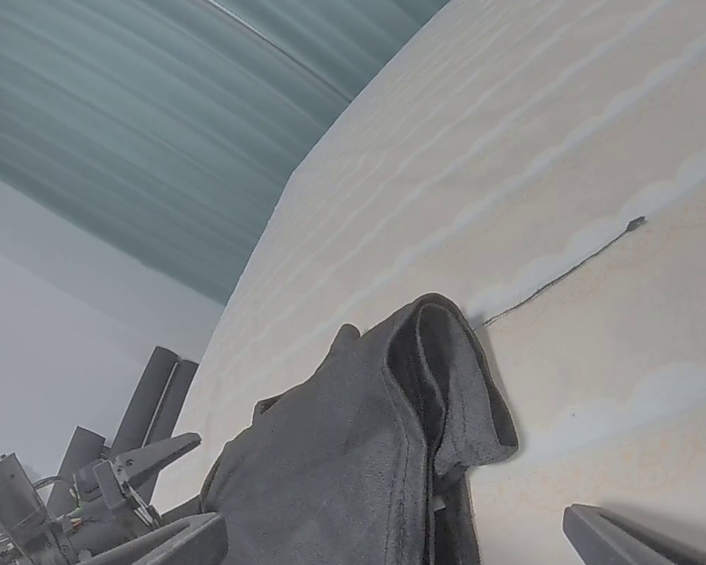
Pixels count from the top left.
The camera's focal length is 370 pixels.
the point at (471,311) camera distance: 18 cm.
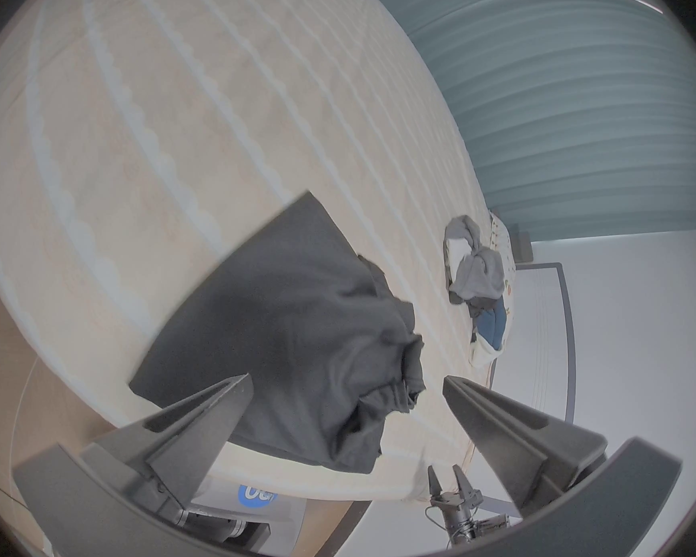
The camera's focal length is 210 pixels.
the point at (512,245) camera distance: 132 cm.
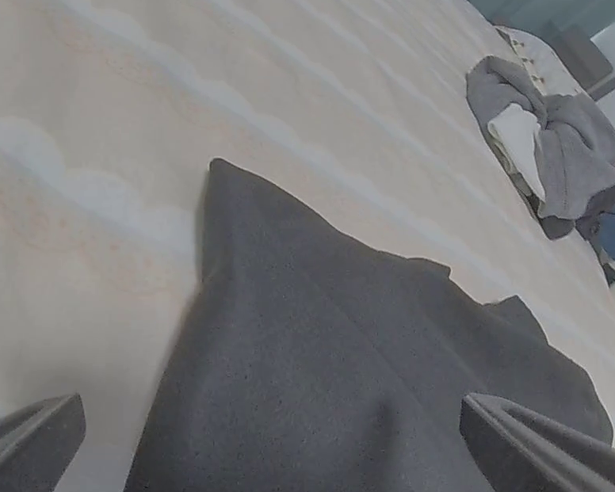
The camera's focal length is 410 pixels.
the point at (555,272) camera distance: 39 cm.
